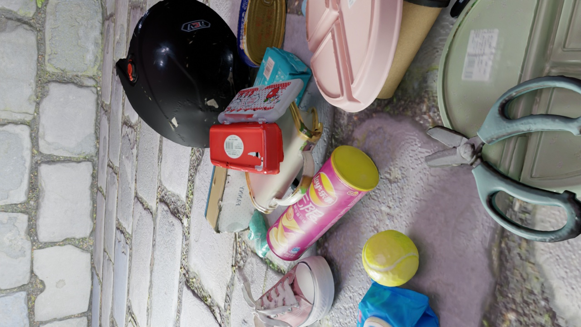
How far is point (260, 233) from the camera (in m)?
0.776
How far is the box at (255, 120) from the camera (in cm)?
66.0
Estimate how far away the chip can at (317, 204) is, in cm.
60.6
